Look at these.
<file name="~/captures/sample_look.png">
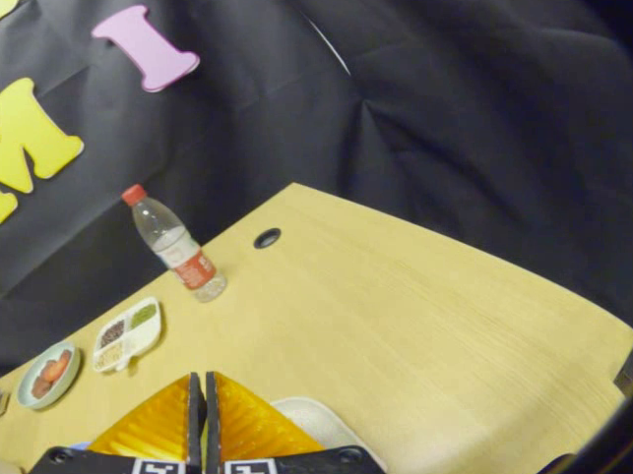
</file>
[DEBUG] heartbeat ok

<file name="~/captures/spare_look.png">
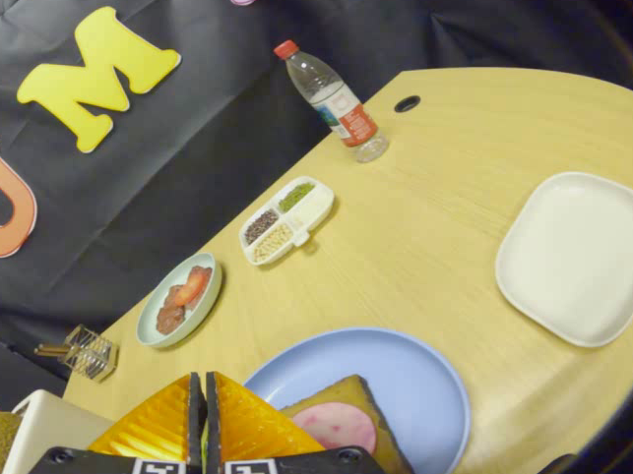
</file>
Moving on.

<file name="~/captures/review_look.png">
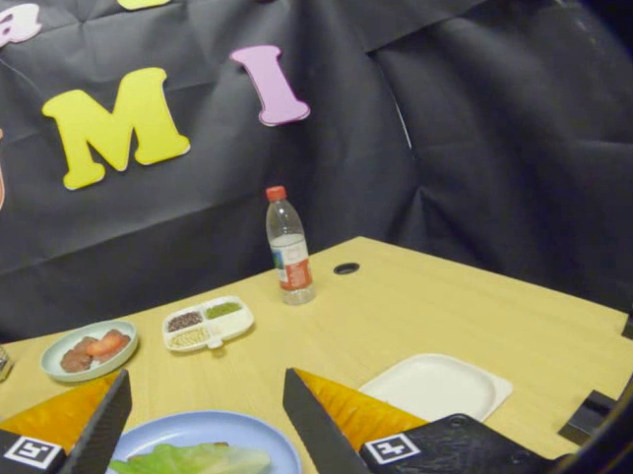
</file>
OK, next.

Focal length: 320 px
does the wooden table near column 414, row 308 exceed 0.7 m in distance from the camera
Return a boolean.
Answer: false
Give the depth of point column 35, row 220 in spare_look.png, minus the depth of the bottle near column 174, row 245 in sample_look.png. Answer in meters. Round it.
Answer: 0.13 m
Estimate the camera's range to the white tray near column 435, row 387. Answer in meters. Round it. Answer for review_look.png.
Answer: 0.28 m
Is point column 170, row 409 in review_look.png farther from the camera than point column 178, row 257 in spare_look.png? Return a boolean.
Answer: false
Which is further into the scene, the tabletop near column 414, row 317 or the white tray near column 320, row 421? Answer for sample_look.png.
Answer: the tabletop
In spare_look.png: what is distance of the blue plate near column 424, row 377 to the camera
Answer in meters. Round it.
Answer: 0.19 m
